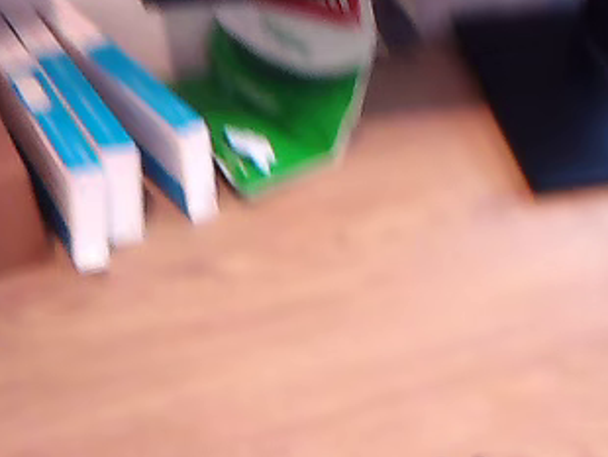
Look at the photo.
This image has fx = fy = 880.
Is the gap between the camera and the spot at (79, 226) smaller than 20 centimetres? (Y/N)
N

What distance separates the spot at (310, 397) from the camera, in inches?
14.9 inches

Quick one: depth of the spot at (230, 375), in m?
0.390 metres

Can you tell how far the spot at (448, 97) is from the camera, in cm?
54.0 centimetres

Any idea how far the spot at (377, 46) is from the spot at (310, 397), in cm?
27.1 centimetres

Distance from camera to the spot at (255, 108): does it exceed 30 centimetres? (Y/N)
Y

